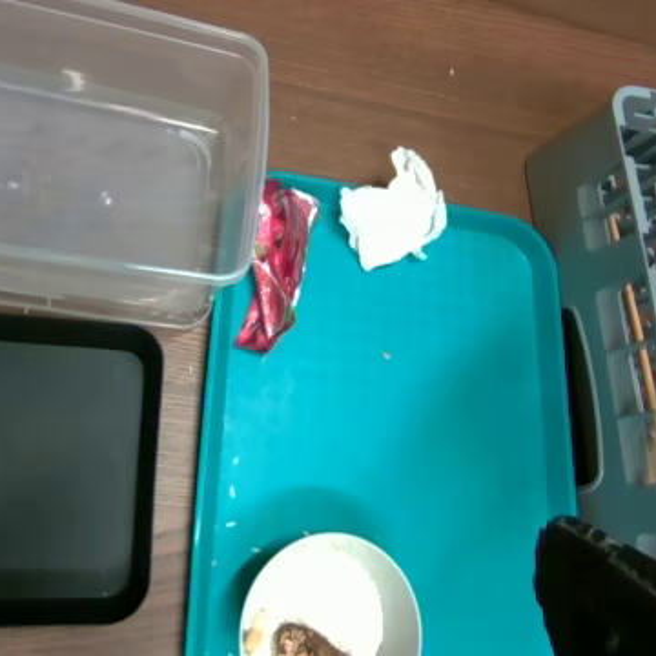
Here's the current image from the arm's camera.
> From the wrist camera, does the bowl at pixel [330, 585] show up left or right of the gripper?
right
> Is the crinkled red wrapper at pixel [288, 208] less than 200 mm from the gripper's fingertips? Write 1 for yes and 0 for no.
0
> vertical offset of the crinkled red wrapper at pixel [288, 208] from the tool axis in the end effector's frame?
down 0.047 m
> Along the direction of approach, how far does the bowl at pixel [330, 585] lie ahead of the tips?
approximately 0.217 m
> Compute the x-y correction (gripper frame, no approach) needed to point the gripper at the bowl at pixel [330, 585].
right 0.051 m, then down 0.265 m
